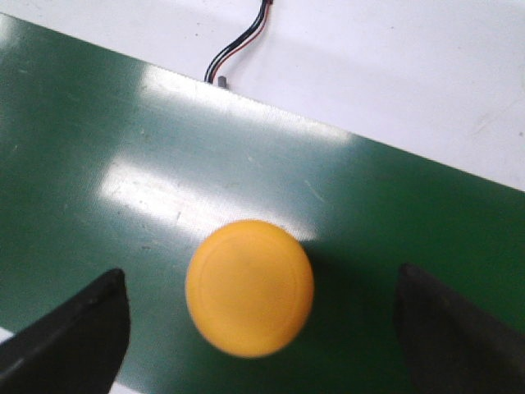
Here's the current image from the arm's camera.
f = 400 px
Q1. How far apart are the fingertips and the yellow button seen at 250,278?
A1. Looks like 0.8 cm.

